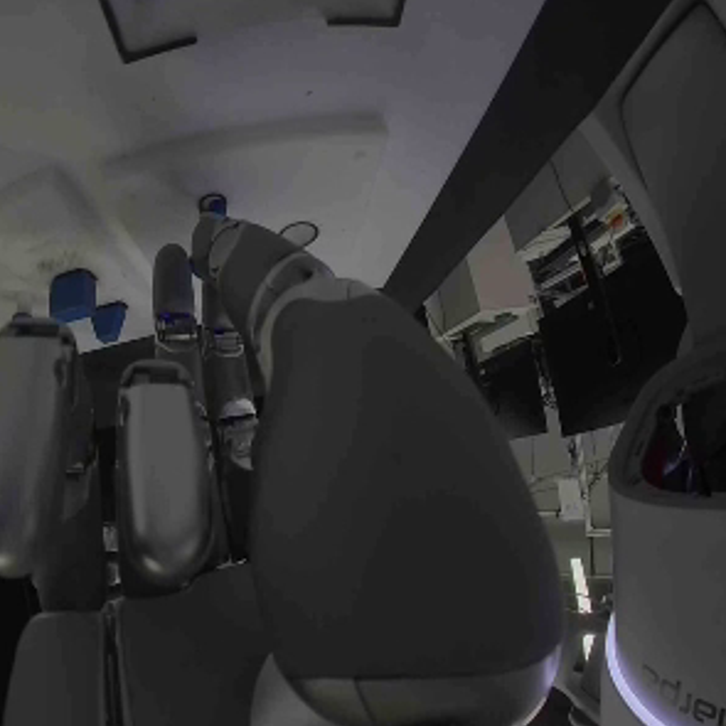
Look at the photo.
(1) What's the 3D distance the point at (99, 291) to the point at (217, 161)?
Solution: 104 millimeters
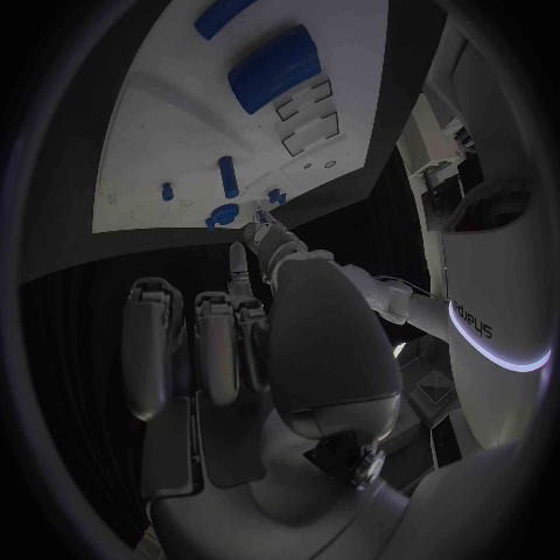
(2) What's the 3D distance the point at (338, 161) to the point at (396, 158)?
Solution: 1399 millimeters
